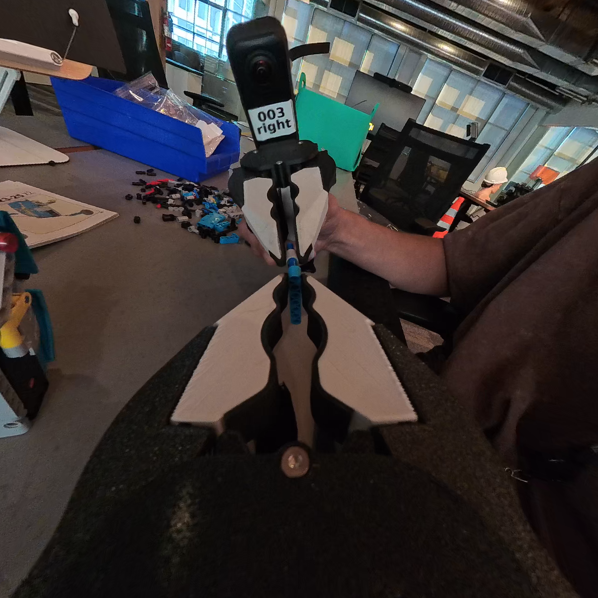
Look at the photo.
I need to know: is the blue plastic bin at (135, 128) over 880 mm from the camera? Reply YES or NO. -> NO
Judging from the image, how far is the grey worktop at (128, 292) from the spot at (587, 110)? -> 7911 mm
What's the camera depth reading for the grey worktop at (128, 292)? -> 246 mm
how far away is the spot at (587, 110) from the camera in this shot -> 4678 mm
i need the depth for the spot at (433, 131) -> 1265 mm
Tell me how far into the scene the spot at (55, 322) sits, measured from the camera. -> 199 mm
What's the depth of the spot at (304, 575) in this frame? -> 38 mm
